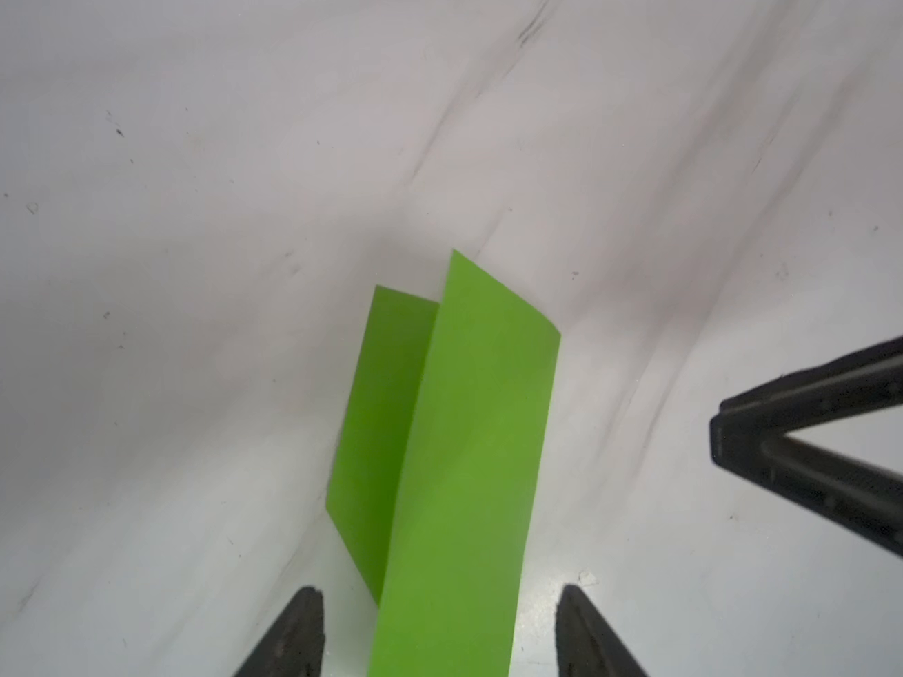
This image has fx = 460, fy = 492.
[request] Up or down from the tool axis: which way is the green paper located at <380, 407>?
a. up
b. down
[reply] b
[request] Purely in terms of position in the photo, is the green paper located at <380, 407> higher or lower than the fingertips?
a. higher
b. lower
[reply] a
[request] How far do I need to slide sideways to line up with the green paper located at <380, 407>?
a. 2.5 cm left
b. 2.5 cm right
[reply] a
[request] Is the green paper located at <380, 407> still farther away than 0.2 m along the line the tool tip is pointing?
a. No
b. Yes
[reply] a
